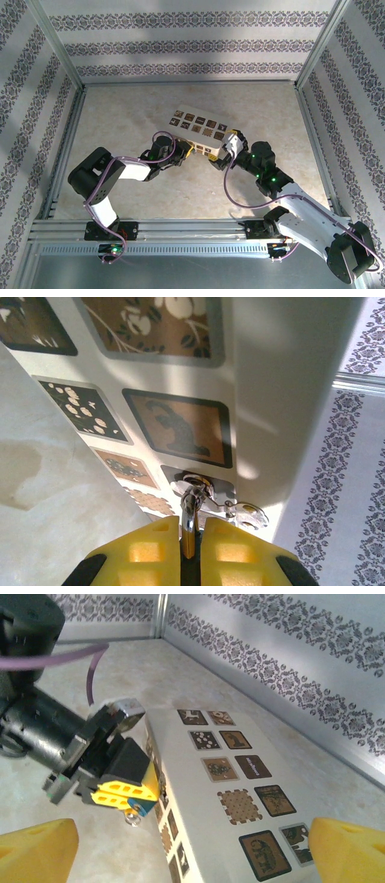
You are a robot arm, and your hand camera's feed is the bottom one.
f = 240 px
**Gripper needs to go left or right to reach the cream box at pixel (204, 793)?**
right

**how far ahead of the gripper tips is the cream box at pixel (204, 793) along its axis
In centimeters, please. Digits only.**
13.6

